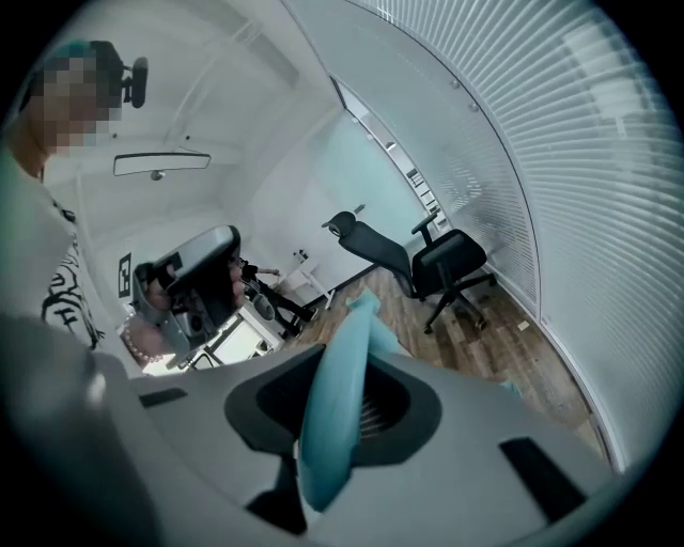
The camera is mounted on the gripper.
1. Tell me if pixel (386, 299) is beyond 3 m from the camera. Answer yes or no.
no
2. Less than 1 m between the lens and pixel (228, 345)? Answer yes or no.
no
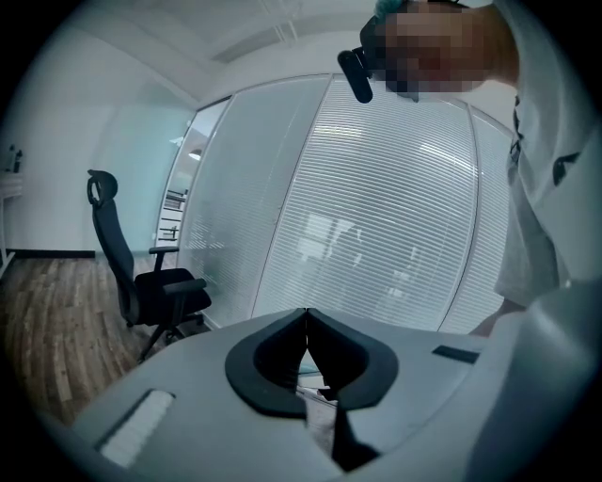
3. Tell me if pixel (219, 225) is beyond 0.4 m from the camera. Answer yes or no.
yes
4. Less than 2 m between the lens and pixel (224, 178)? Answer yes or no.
yes
